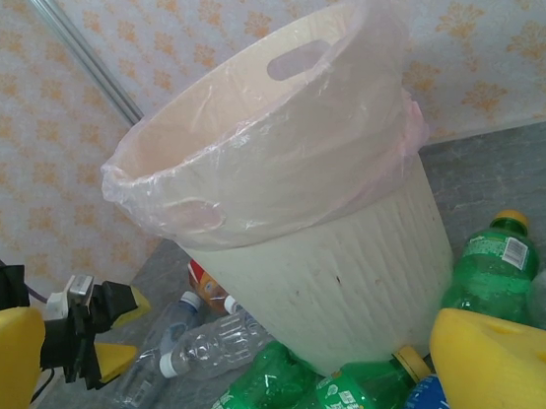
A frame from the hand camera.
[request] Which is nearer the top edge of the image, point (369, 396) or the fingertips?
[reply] the fingertips
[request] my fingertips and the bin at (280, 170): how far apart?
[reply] 15.2 centimetres
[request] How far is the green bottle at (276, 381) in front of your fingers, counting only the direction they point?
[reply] 18.9 centimetres
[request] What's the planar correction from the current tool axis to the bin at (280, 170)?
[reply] right: 2.6 centimetres, down: 2.5 centimetres
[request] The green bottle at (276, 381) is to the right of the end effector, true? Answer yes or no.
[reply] yes
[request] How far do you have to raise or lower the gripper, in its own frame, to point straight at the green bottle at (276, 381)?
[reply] down: 27.6 centimetres
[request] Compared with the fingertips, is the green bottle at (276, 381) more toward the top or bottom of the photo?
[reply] bottom
